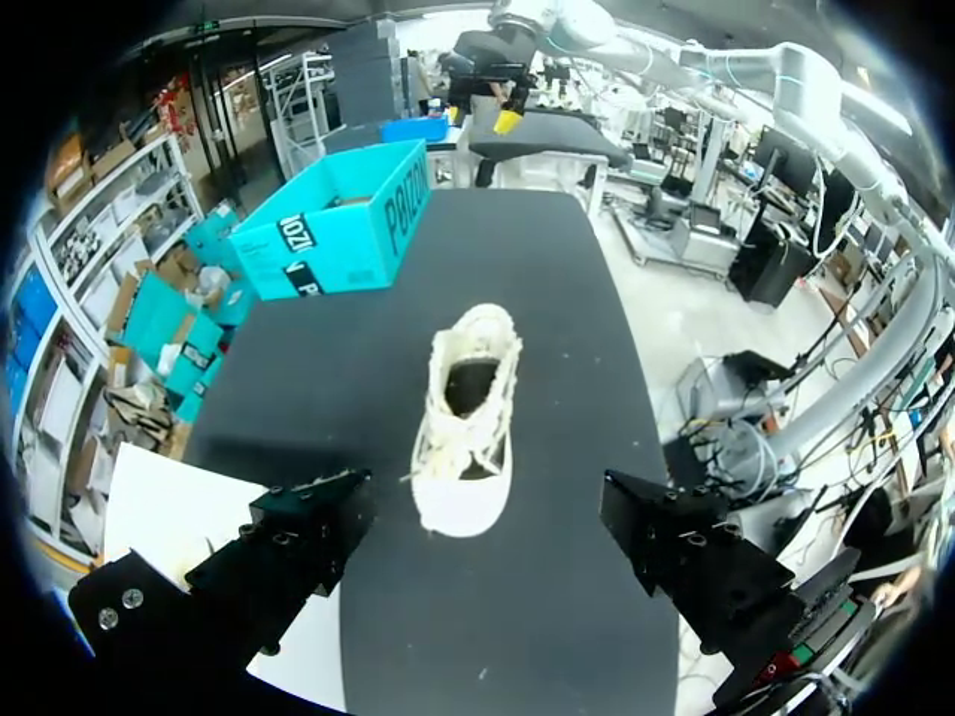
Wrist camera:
the shoe width - 0.080 metres
